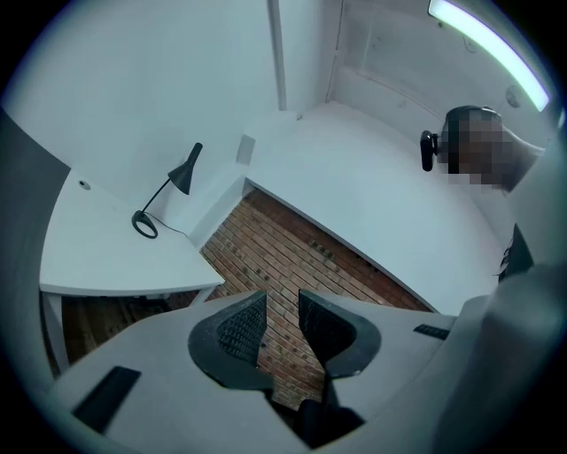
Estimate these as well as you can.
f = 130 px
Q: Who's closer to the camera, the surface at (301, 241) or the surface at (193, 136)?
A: surface at (193, 136)
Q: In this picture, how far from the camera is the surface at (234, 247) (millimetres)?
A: 948
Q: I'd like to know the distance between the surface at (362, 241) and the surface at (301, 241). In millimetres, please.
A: 406
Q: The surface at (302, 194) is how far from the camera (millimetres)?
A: 889
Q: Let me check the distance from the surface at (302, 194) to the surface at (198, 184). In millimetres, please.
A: 723
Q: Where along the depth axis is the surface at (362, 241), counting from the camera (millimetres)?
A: 764
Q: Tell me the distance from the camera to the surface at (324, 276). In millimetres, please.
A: 841
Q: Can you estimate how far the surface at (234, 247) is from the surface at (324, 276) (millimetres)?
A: 671
